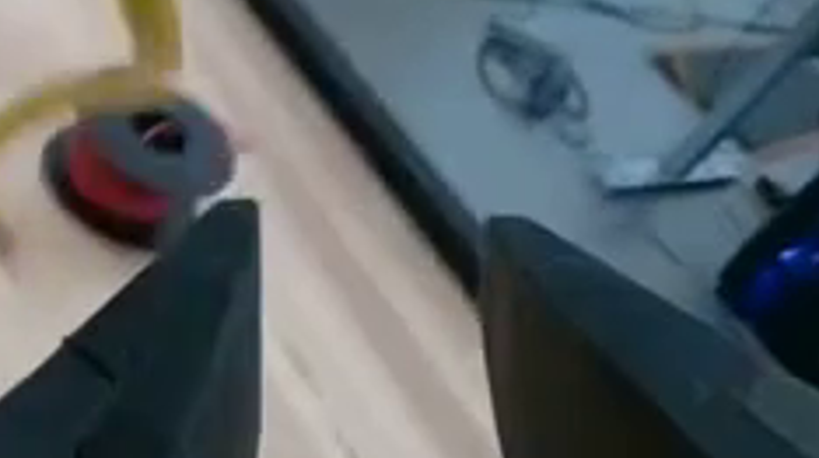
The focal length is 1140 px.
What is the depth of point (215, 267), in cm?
8.9
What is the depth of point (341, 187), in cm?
54.2
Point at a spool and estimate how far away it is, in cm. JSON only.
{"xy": [138, 166], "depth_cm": 41.5}
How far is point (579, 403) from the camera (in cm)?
8.1
